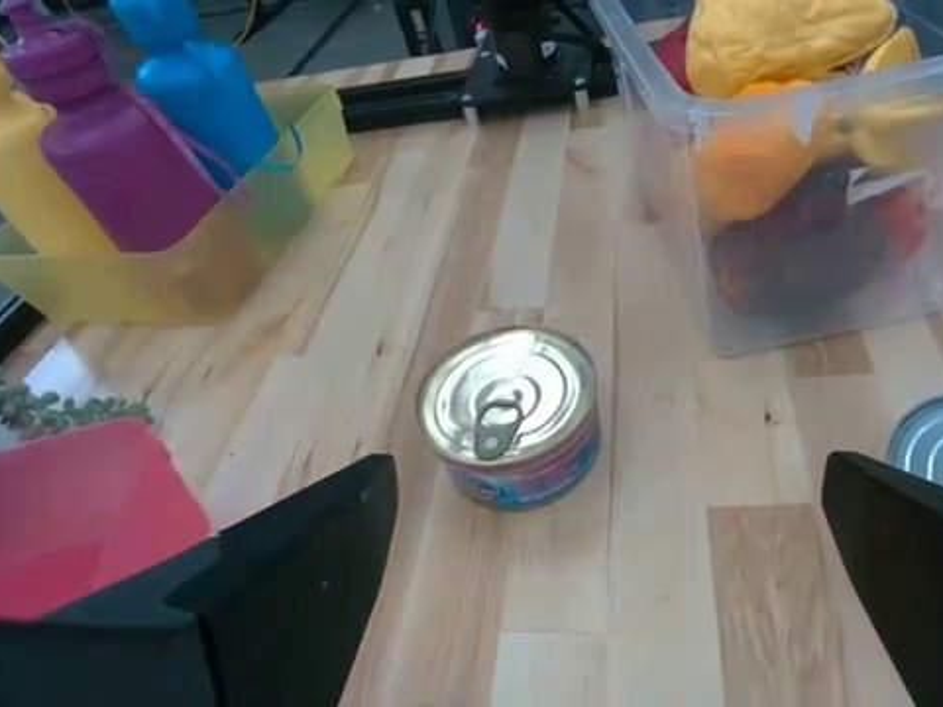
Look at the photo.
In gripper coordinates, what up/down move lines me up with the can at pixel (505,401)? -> 2.5 inches down
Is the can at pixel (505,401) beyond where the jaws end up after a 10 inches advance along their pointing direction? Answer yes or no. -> no
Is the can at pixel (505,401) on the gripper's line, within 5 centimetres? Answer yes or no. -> no
